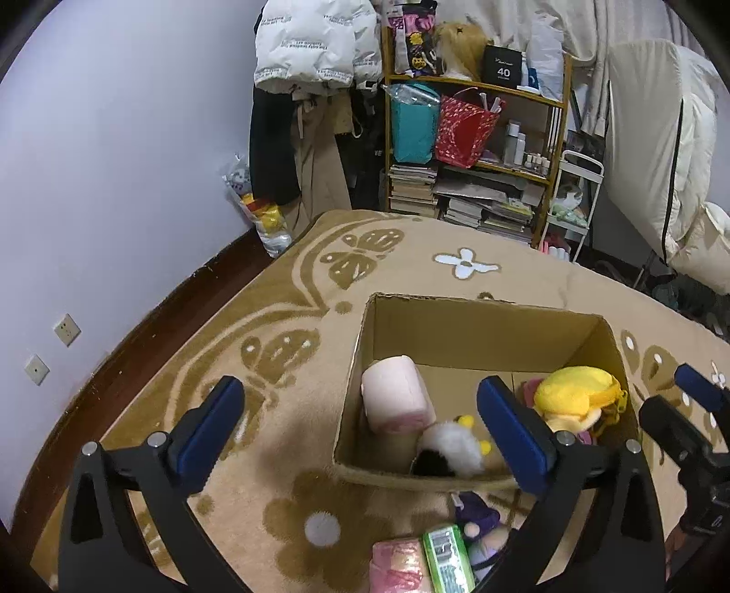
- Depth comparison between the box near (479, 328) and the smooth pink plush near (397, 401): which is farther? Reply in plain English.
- Of the box near (479, 328) and the smooth pink plush near (397, 401), the more remote from the camera is the box.
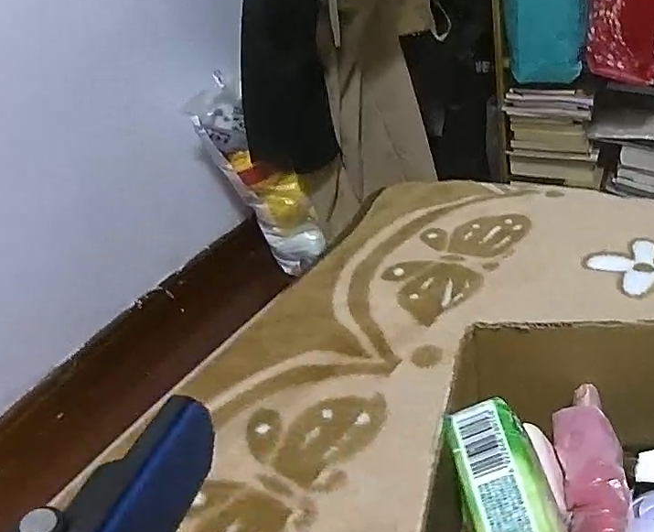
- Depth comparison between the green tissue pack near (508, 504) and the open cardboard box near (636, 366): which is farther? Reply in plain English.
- Of the green tissue pack near (508, 504) and the open cardboard box near (636, 366), the more remote from the camera is the open cardboard box.
